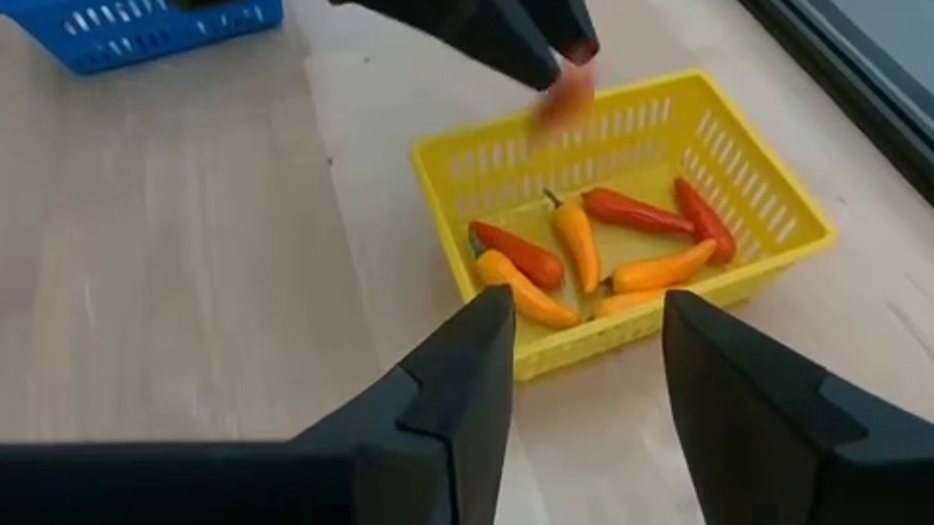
To line the gripper up with the yellow basket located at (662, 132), it needs to move 2.2 inches right.
Moving straight along its axis, the tool tip reaches the level of the yellow basket after 8.7 inches.
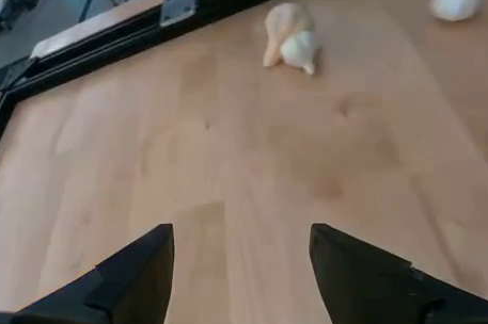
To line the gripper up with the whitish garlic bulb located at (454, 4), it needs to move 7.6 inches right.
Moving straight along its axis, the tool tip reaches the level of the whitish garlic bulb located at (454, 4) after 9.1 inches.
